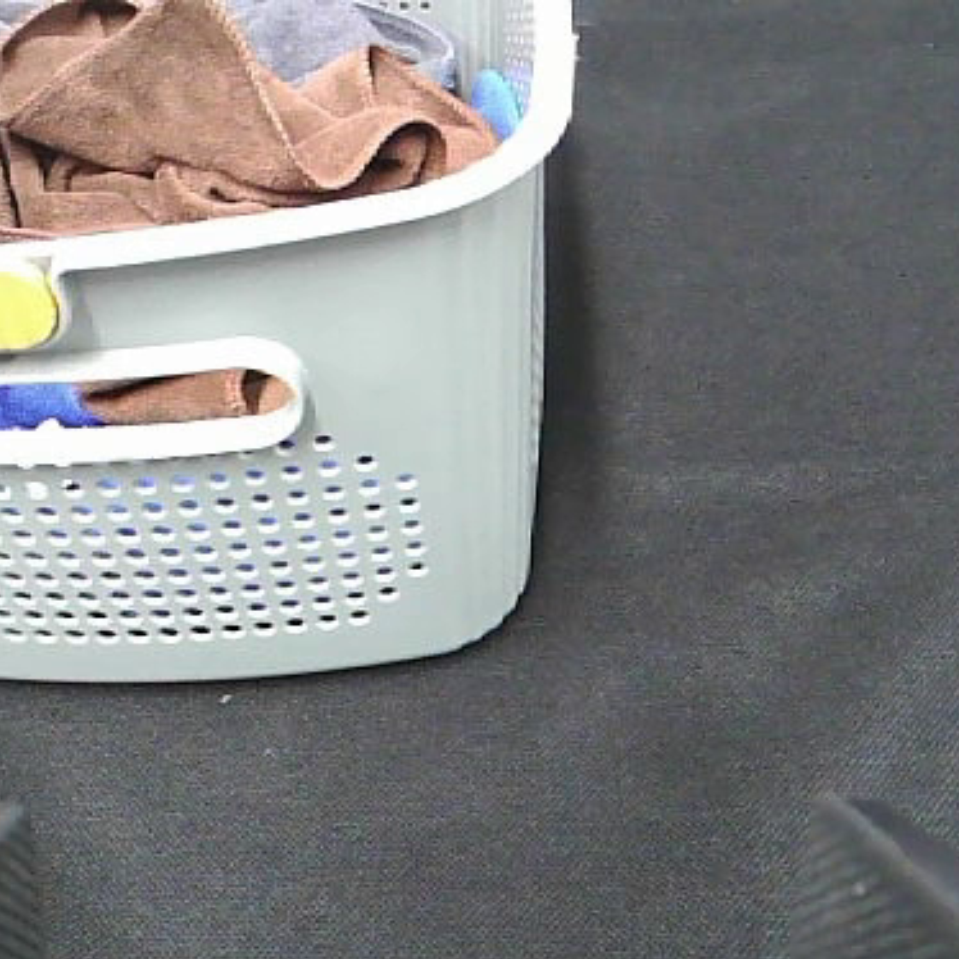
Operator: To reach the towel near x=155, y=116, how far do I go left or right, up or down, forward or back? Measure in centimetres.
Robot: left: 8.8, then up: 5.9, then forward: 38.2
